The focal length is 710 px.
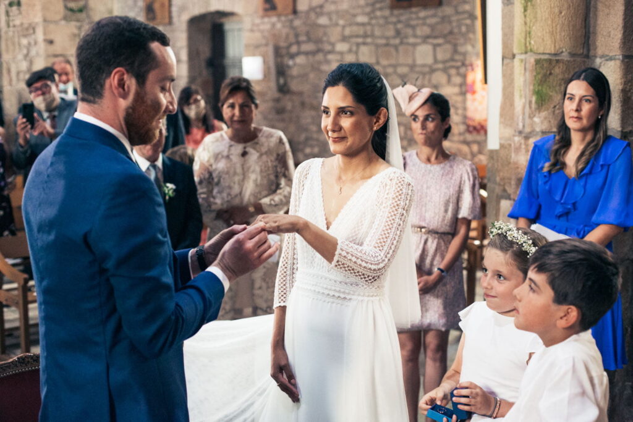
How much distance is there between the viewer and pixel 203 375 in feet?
9.53

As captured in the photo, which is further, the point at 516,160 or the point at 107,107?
the point at 516,160

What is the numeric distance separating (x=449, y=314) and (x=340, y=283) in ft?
4.63

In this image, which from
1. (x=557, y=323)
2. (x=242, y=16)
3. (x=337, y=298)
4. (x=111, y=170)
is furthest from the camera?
(x=242, y=16)

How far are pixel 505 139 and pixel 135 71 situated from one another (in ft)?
9.66

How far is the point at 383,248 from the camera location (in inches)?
87.9

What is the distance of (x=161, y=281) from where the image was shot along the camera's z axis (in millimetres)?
1547

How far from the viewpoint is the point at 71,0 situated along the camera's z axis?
10.2 meters

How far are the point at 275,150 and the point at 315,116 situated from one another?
7868mm

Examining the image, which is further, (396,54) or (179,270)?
(396,54)

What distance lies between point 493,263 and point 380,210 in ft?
1.49

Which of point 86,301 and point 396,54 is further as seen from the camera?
point 396,54

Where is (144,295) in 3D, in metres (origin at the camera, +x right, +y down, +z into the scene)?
(-0.37, 0.18, 1.53)

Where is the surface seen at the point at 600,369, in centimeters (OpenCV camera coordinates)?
(74, 41, 184)

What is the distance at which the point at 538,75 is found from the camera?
3.51 metres

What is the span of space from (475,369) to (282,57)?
411 inches

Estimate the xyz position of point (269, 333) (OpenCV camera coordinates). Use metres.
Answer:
(-0.18, 0.47, 2.71)

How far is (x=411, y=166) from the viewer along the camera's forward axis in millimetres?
3738

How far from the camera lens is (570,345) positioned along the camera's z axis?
1842 mm

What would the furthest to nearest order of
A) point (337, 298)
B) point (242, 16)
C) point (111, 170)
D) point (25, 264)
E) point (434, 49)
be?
1. point (242, 16)
2. point (434, 49)
3. point (25, 264)
4. point (337, 298)
5. point (111, 170)

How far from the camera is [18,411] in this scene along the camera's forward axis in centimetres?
249

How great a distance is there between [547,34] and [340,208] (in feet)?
5.77

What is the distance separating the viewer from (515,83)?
363 centimetres
